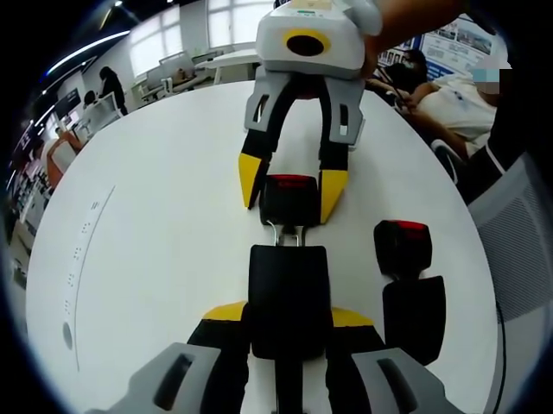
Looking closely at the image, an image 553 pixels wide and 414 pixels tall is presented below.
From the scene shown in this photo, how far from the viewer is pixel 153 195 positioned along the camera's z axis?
7.18 inches

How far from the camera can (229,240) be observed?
0.514 feet

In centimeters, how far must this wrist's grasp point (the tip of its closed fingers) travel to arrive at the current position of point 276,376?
4.9

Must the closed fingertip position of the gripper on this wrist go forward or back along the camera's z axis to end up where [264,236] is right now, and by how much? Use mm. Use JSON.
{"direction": "forward", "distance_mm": 45}

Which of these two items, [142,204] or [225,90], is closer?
[142,204]

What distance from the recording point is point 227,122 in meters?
0.27

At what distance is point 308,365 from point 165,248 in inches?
6.26

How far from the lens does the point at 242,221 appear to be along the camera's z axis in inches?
6.60

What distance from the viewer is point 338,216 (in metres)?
0.17

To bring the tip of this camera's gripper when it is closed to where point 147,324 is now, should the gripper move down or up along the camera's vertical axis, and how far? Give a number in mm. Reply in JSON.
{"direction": "down", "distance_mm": 30}

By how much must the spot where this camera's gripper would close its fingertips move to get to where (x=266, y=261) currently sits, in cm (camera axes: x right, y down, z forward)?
(-1.5, -3.3, 0.4)

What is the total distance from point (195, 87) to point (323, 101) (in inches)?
99.63

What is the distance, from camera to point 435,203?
0.635 ft

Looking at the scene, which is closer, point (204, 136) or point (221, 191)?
point (221, 191)

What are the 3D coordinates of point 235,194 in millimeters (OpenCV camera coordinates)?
(-51, -30, 185)

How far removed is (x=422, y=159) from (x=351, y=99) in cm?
23.7

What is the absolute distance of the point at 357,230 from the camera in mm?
167

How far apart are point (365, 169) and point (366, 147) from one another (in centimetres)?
5.9

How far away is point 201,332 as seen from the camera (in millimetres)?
72

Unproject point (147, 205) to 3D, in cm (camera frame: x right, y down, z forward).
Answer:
(-16.3, -2.1, 17.4)

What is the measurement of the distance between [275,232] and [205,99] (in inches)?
16.74

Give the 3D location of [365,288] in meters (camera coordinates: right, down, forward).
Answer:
(0.067, 0.055, 0.137)

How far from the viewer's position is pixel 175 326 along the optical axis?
112 mm

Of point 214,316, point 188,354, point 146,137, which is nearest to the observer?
point 188,354

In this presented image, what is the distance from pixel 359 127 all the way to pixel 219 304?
18.3 cm

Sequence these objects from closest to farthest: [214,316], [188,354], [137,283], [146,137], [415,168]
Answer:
[188,354] < [214,316] < [137,283] < [415,168] < [146,137]
